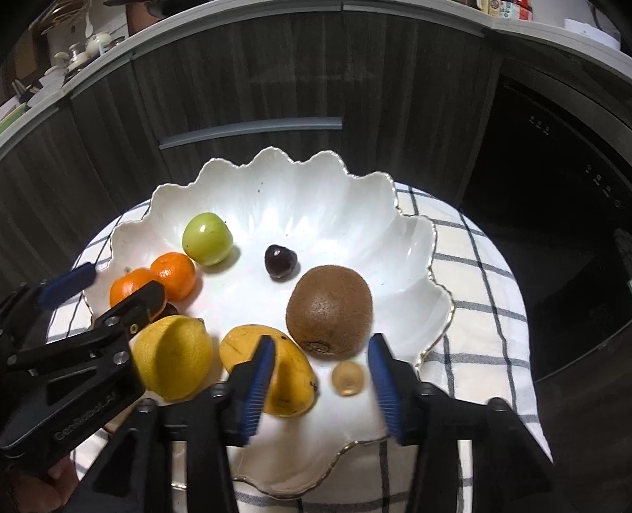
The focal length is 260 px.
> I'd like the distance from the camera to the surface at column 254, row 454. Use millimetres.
115 millimetres
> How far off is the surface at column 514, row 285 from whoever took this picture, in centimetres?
21.3 centimetres
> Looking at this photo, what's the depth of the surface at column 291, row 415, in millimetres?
134 millimetres
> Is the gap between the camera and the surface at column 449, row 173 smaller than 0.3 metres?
No
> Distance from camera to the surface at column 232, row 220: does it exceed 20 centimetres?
Yes
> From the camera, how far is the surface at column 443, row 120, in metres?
0.576 metres
